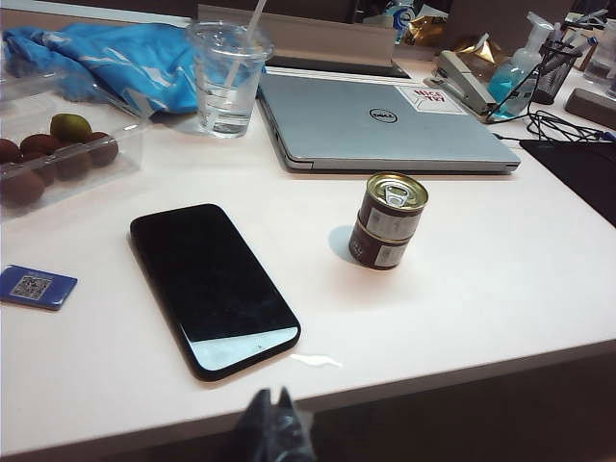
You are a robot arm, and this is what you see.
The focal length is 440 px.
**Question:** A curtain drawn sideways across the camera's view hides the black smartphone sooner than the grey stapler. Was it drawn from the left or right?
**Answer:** left

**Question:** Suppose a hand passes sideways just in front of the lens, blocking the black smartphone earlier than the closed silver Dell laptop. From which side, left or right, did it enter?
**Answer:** left

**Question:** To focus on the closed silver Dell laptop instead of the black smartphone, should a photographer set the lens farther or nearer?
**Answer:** farther

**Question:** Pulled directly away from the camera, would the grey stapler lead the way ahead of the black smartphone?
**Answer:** yes

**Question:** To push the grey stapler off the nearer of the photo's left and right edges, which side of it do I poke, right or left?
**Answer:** left

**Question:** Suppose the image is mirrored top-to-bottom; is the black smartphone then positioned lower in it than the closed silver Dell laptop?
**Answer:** no

